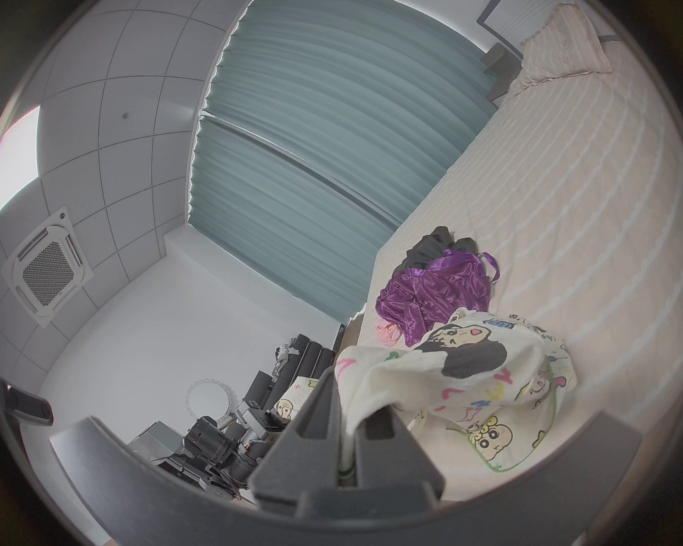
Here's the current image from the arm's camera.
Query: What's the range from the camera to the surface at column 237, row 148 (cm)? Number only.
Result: 152
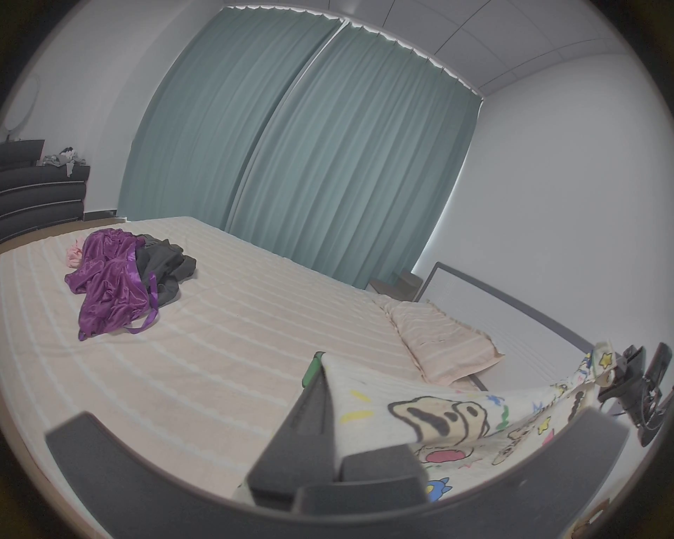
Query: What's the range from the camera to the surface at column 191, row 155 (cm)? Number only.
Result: 121
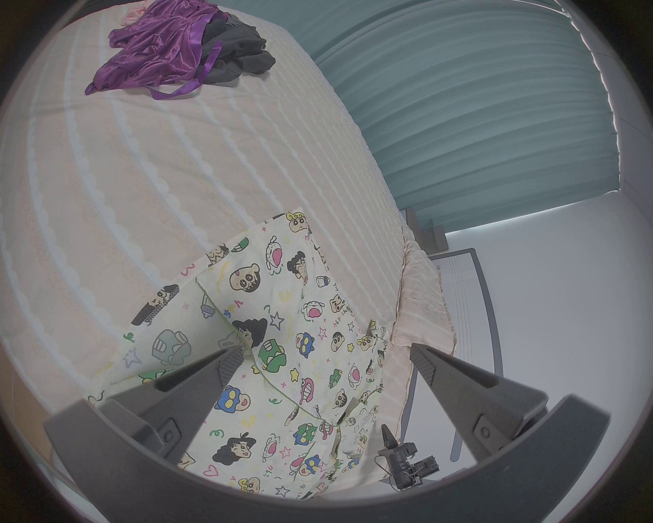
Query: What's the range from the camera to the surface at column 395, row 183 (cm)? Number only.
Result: 131
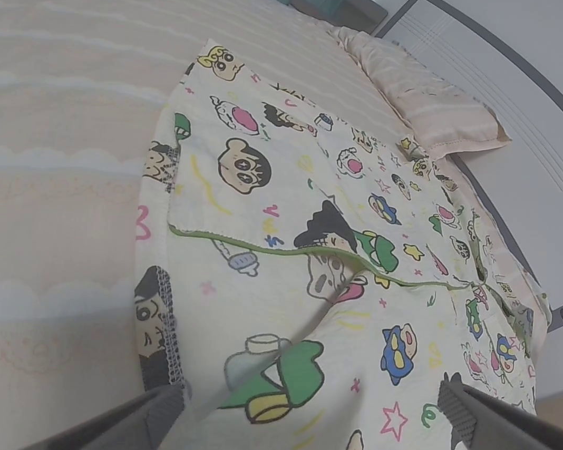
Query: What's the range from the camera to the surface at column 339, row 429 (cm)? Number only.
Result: 11
